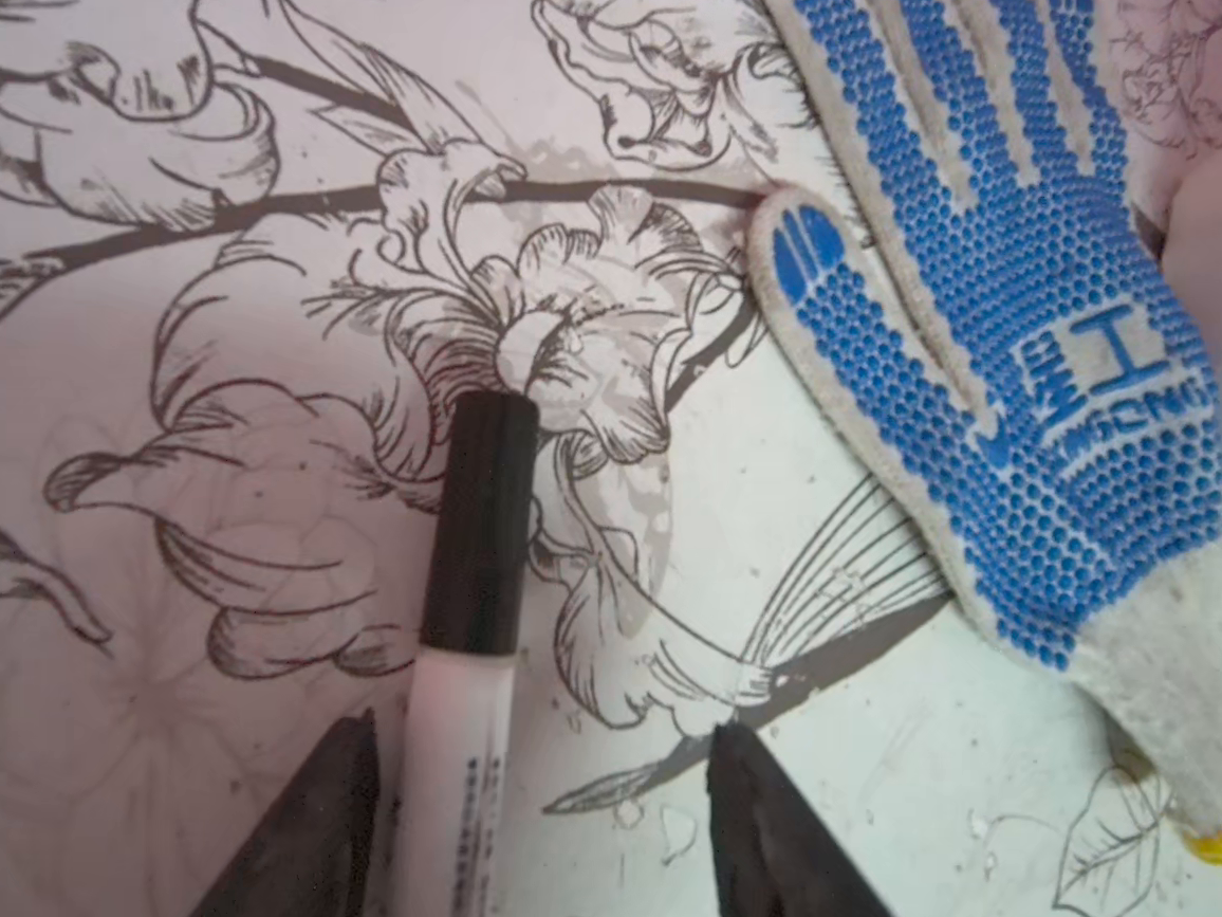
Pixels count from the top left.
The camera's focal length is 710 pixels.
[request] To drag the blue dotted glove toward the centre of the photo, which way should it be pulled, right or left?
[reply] left
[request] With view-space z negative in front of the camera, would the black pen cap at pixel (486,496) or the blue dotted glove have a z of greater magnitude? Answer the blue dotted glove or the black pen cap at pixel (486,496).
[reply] the blue dotted glove
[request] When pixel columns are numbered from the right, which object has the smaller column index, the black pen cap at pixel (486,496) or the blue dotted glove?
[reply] the blue dotted glove
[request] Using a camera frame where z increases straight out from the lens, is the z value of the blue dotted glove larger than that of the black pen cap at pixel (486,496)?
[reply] yes
